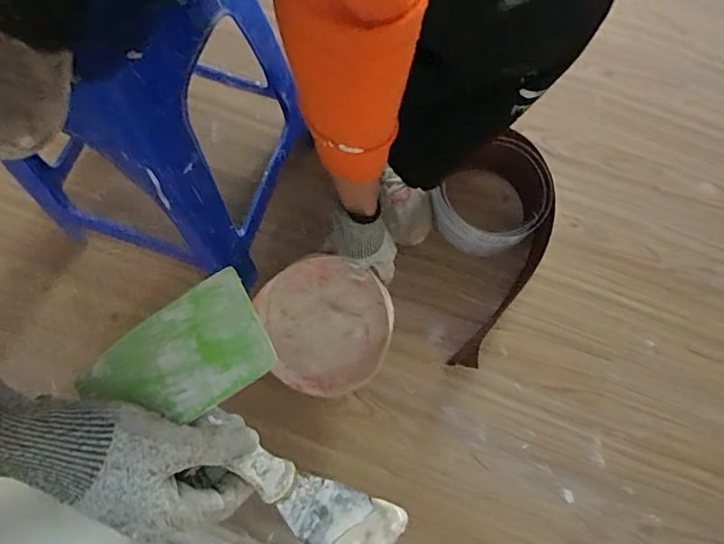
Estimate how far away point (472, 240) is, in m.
0.784
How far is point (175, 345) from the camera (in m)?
0.351
